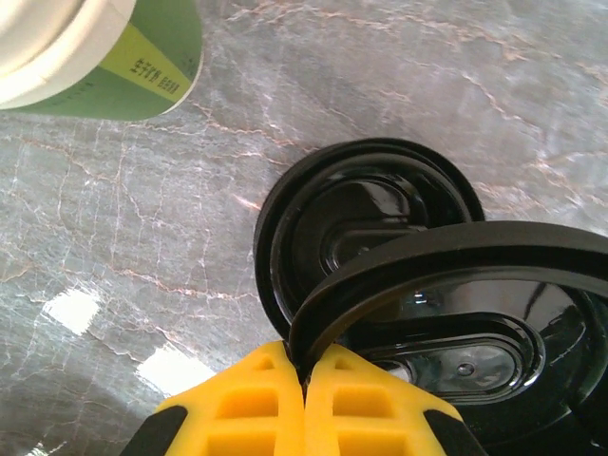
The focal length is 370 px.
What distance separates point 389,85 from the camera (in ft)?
0.569

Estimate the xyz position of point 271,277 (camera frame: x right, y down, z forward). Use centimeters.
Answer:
(-1.0, 1.8, 13.8)

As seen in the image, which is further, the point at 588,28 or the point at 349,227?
the point at 588,28

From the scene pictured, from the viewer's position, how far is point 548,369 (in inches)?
4.16

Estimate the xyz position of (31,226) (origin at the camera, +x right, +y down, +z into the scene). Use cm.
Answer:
(-13.1, -0.1, 18.1)

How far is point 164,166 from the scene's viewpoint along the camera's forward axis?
0.581ft

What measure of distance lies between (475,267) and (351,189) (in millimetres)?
80

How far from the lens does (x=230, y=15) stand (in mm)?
167

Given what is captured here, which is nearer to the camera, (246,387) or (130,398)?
(246,387)

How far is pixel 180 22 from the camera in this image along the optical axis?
0.115 m

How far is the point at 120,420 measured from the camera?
0.648ft

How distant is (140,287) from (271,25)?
0.459 ft

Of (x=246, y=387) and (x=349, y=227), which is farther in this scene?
(x=349, y=227)

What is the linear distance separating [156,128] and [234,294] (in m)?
0.088

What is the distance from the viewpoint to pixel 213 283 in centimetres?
18.7

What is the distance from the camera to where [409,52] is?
17.1cm

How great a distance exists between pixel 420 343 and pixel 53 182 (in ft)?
0.580
